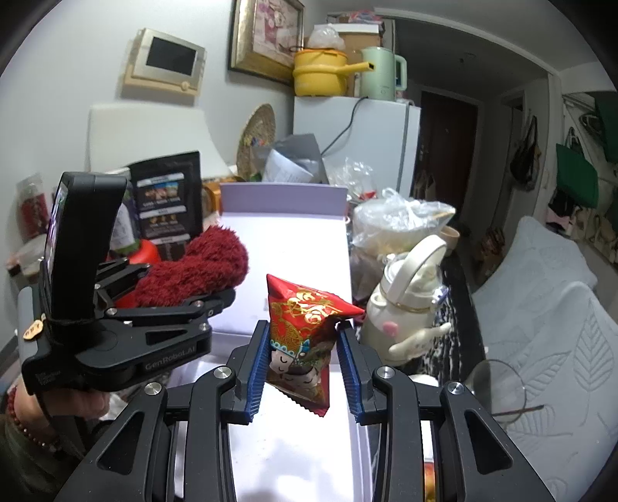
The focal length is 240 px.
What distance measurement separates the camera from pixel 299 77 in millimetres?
731

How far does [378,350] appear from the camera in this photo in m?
0.30

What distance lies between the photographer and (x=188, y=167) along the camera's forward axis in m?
0.33

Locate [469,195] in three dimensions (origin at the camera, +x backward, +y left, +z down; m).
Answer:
(-2.821, -2.477, -1.012)

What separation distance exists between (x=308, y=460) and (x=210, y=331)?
0.669 ft

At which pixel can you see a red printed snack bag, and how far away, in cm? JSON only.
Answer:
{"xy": [305, 344], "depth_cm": 9.8}

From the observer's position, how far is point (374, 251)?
387mm

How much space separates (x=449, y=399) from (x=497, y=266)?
2.26 m

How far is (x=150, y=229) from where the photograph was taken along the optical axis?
33.9cm

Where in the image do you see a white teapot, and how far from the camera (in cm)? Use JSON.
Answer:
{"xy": [410, 313], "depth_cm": 26.0}

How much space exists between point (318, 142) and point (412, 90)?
3.03 metres

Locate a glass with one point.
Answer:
(498, 390)

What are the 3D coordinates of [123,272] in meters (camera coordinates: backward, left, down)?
(-0.153, 0.146, 0.007)

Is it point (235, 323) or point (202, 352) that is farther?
point (235, 323)

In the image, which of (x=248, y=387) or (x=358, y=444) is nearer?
(x=248, y=387)

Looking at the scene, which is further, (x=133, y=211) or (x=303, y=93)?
(x=303, y=93)

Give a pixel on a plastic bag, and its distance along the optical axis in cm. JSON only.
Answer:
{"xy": [398, 220], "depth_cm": 35.6}

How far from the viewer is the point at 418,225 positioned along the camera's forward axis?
34.8 cm

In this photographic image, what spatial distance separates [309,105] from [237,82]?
0.32 meters

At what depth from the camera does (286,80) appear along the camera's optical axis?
30.90 inches

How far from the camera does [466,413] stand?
50 millimetres
